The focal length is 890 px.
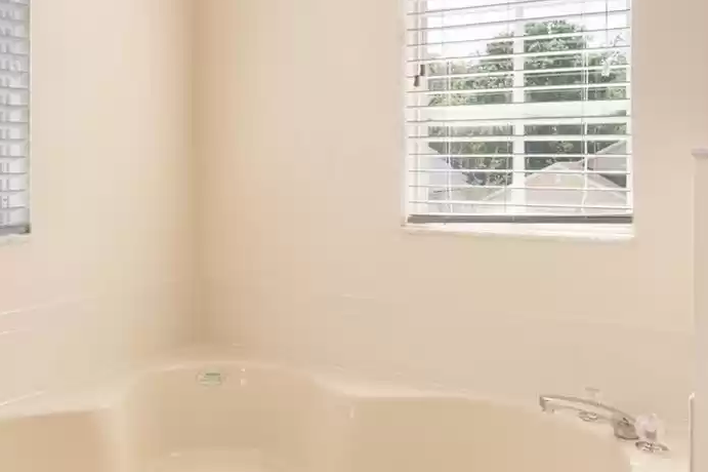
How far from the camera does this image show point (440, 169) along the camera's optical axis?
2708mm

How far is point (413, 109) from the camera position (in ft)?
8.88

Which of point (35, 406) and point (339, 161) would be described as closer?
point (35, 406)

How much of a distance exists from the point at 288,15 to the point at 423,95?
0.52m

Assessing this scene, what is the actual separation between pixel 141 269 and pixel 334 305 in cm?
62

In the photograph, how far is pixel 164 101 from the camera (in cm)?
285

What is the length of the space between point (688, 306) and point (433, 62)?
96 cm

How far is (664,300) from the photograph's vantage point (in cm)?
241

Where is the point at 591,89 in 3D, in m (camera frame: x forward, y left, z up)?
(2.49, -0.63, 0.40)

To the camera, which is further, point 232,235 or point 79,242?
point 232,235

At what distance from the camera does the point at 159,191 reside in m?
2.85

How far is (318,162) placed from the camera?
2.81 metres

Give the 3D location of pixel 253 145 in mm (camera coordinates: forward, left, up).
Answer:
(2914, 337, 303)

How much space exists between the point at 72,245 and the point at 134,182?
1.08 feet

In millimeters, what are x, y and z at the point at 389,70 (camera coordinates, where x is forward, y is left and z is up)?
(2679, -101, 501)

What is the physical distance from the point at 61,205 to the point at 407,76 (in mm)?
1091

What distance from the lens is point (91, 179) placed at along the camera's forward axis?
256 centimetres

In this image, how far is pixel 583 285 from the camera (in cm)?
250

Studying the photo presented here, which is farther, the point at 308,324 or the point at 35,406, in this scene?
the point at 308,324

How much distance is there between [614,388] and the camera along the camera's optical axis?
2.47 metres

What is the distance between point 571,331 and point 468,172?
0.52 meters
